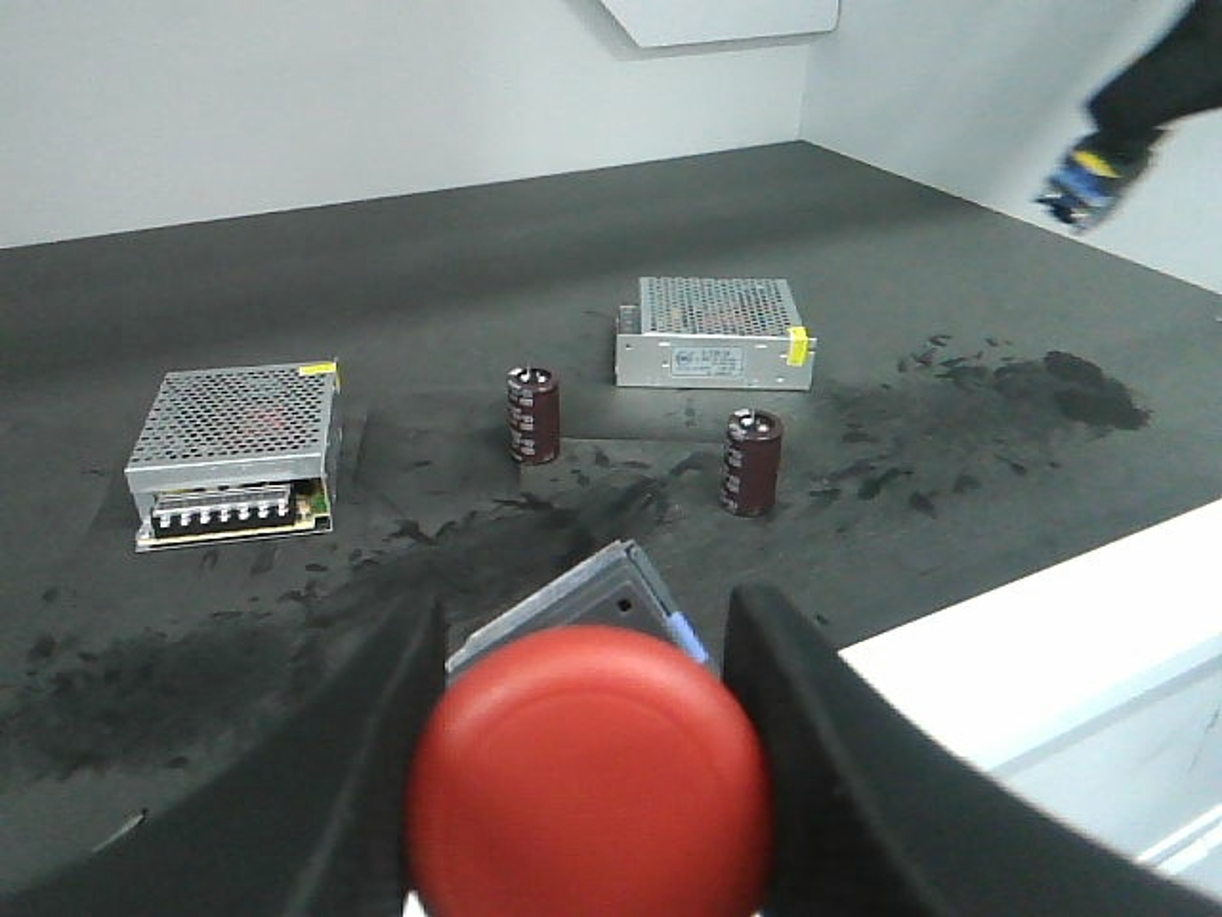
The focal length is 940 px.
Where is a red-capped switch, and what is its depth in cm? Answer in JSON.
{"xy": [589, 810], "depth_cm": 8.5}
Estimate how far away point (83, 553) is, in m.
0.483
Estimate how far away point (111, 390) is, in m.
0.630
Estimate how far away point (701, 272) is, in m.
0.811
